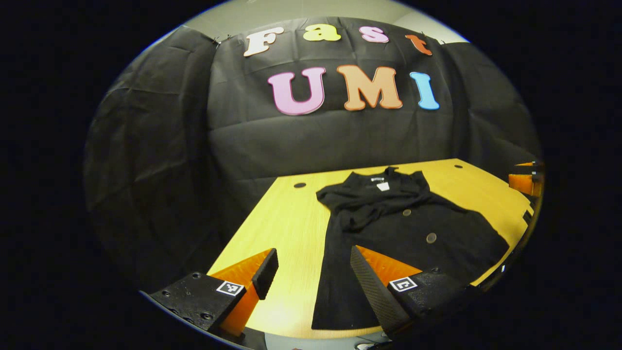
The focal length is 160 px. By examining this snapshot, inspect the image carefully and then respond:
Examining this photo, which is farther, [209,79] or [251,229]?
[209,79]

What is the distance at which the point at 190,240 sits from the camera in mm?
441

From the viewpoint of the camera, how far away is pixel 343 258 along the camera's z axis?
0.24 metres

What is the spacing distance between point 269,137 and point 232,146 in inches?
9.51

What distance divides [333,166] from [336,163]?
0.083 feet

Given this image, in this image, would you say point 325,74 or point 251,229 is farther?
point 325,74

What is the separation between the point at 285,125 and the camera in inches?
28.84

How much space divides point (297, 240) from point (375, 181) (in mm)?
369

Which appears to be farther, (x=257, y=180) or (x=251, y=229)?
(x=257, y=180)

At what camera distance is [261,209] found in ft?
1.57

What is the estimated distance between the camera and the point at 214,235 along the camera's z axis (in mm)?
620

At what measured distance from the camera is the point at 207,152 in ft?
2.40

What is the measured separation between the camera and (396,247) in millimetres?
236

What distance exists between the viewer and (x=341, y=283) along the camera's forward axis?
193mm

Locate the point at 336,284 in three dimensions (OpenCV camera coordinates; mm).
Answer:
(42, 202, 194)

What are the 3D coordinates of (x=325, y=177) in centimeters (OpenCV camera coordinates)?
(6.5, 0.2, 70.6)

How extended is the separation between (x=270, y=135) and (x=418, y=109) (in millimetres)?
828

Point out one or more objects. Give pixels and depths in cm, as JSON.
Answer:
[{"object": "worktop", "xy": [292, 213], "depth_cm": 43.8}, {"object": "garment", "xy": [388, 228], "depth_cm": 29.2}]
